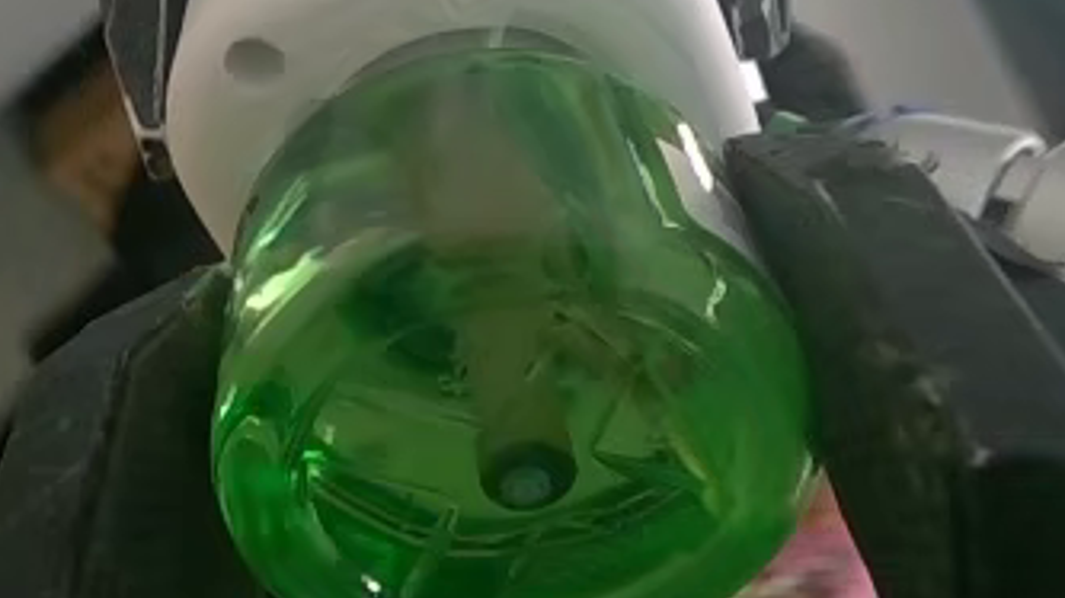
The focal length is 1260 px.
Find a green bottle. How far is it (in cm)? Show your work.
Position in the image: (510, 372)
Opposite edges: (229, 324), (807, 396)
Apparent size = sqrt((807 - 229)^2 + (396 - 324)^2) = 582 px
Physical size: about 3.9 cm
Depth = focal length * physical size / apparent size = 1260 * 3.9 / 582 = 8.4 cm
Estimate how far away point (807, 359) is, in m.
0.09
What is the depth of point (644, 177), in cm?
8.7
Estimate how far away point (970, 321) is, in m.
0.07
